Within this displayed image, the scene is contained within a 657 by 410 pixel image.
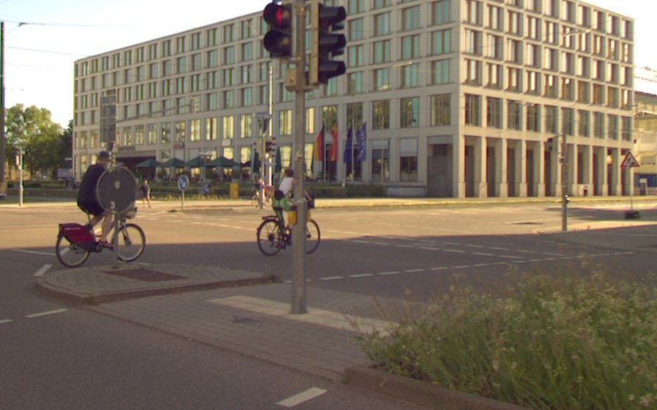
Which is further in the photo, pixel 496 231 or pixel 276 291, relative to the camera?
pixel 496 231

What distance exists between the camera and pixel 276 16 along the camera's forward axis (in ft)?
24.3

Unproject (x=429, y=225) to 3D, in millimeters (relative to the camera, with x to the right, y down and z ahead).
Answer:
(3648, 717, 28052)

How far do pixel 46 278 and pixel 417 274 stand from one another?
19.1ft

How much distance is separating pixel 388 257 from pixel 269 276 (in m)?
4.87

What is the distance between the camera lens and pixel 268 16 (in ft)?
24.4

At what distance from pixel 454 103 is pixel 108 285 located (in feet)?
221

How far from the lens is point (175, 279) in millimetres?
9970

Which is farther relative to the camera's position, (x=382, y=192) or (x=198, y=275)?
(x=382, y=192)

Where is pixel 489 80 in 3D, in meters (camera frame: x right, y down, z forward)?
(16.40, -12.48, 78.16)

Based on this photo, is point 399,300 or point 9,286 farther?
point 9,286

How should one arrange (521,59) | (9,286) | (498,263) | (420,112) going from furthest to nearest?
(521,59), (420,112), (498,263), (9,286)

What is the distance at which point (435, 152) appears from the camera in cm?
7767

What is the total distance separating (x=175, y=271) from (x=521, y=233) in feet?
56.9

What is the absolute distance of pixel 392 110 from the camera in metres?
79.0

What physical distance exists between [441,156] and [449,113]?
5.54 metres

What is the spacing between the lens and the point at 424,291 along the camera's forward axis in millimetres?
10040

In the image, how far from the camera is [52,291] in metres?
8.55

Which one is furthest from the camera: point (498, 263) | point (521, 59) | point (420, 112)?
point (521, 59)

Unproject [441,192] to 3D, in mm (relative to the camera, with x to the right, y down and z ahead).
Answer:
(11450, -1281, 78330)

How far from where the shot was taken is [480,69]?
7635 cm

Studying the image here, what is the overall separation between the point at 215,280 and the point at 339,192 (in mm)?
57966

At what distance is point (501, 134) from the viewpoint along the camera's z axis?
260 ft
